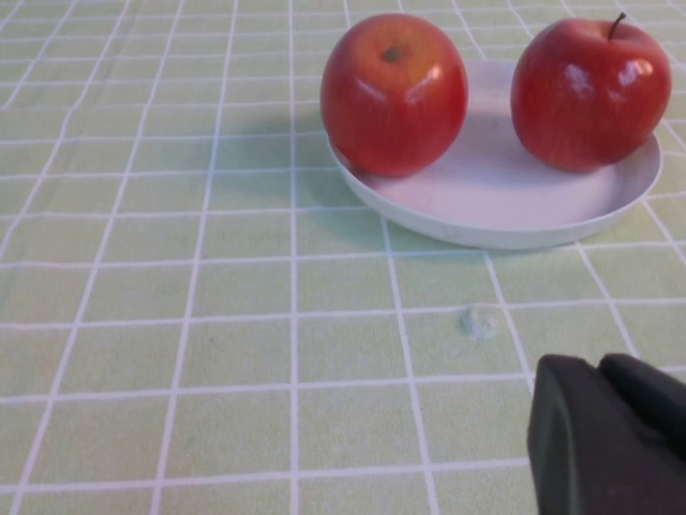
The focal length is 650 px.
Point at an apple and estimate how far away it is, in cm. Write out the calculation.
Pixel: (393, 79)
Endpoints: (320, 88), (466, 101)
Apparent span = sqrt((466 - 320)**2 + (101 - 88)**2) = 147 px
Real span ~ 7.7 cm
Distance from the camera = focal length * real span / apparent span = 650 * 7.7 / 147 = 34.0 cm
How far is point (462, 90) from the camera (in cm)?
33.6
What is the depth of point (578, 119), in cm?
33.2
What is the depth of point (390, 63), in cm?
31.9
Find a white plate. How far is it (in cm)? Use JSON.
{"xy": [487, 195], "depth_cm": 35.6}
